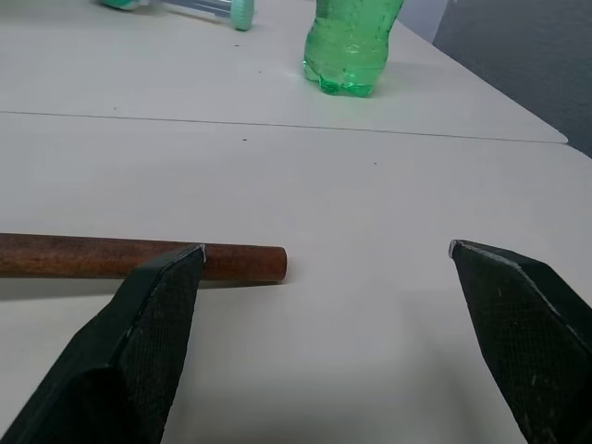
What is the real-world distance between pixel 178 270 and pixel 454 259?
7.3 centimetres

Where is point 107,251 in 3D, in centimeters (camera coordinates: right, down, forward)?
(-5.9, 0.9, 11.7)

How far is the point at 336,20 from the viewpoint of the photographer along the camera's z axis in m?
0.25

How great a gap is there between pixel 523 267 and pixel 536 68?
0.54 metres

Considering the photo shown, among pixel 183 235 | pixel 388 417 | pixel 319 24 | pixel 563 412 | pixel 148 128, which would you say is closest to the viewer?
pixel 563 412

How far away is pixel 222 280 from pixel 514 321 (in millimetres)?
88

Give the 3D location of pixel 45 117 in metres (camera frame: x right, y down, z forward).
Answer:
(-0.133, -0.057, 0.195)

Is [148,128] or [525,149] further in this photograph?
[525,149]

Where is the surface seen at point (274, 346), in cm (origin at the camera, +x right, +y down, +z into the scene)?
(-0.5, 3.9, 11.4)

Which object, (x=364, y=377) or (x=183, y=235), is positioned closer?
(x=364, y=377)

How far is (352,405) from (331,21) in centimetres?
24.7

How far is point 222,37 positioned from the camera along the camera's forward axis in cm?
35.2

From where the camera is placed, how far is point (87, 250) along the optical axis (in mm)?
115

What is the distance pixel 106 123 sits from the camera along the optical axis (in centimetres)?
20.1

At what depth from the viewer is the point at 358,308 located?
0.13m

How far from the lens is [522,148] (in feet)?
0.91

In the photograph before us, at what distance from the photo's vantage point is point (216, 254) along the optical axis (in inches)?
4.87

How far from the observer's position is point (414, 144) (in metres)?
0.25

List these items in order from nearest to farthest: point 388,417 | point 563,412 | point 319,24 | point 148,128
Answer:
point 563,412 < point 388,417 < point 148,128 < point 319,24

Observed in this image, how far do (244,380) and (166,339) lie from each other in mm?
38

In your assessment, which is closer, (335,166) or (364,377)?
(364,377)

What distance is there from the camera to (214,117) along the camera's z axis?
227 millimetres

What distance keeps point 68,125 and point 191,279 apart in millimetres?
153
